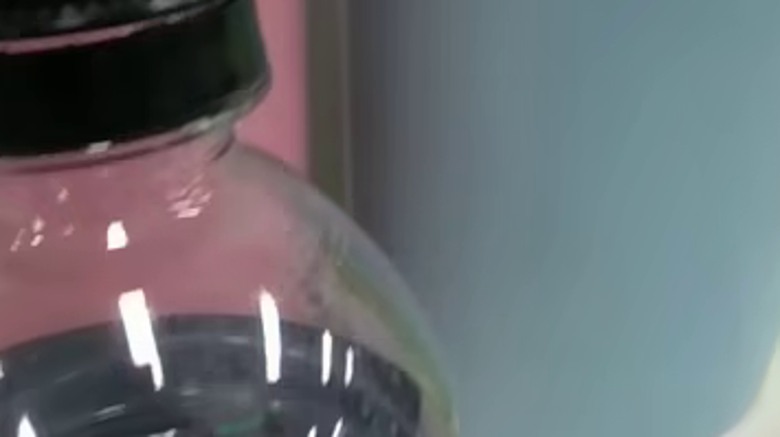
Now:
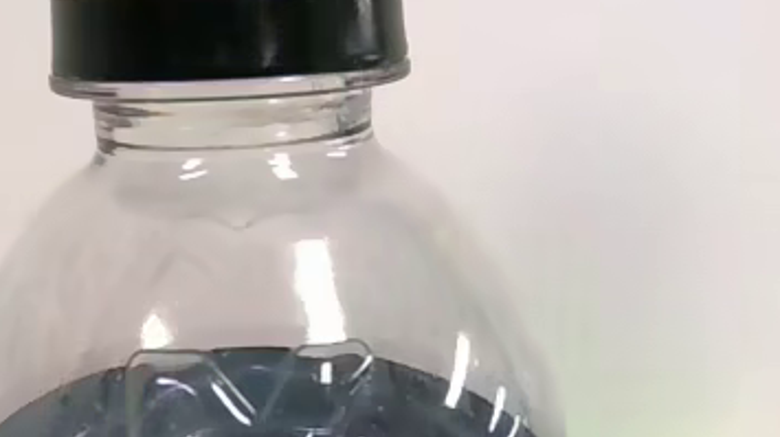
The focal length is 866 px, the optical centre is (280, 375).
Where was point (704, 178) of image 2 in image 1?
out of view
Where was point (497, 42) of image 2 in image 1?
out of view
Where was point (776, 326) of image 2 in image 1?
out of view
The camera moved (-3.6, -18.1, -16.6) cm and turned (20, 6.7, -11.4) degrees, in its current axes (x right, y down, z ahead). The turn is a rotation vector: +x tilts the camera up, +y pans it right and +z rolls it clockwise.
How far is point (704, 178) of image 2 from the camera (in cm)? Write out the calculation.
Match in image 1: out of view, so can't triangulate
Estimated depth ≈ 50.1 cm
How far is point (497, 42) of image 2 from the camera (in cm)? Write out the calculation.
Match in image 1: out of view, so can't triangulate
Estimated depth ≈ 43.1 cm
